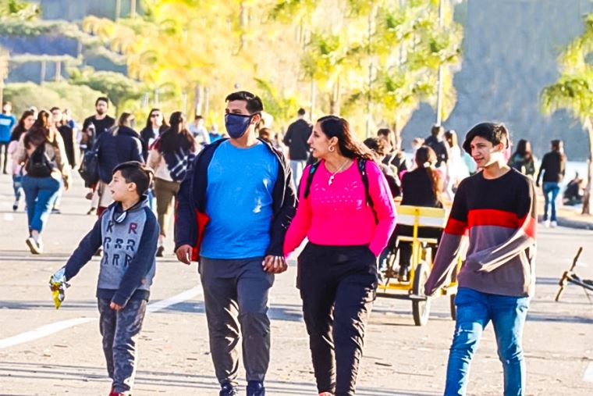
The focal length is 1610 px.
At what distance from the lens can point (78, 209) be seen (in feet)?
91.5

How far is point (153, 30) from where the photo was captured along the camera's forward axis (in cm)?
7619

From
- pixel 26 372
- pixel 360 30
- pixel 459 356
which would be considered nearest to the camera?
pixel 459 356

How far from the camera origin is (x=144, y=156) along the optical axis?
17.9 metres

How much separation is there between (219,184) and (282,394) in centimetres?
147

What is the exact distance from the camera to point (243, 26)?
65.2m

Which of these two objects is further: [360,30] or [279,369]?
[360,30]

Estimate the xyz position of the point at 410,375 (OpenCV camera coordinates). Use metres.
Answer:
(0.73, 1.14, 10.36)

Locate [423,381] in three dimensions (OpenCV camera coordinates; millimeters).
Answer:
(795, 1150, 10117)

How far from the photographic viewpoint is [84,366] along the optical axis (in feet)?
32.7

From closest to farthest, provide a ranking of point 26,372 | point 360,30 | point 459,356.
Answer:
point 459,356, point 26,372, point 360,30

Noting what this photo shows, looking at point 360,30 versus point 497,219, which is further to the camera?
point 360,30

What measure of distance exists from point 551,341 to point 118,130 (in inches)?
247

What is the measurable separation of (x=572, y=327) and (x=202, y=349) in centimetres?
401

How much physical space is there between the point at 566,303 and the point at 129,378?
27.7 ft

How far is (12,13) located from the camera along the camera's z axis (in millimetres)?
29062

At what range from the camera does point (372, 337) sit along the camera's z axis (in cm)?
1235

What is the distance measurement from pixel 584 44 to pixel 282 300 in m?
29.2

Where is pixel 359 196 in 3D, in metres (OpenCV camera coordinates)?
(0.33, -0.01, 8.41)

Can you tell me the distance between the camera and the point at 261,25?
2544 inches

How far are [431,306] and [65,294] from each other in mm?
3426

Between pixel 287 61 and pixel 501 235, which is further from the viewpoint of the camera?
pixel 287 61

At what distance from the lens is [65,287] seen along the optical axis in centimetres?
864
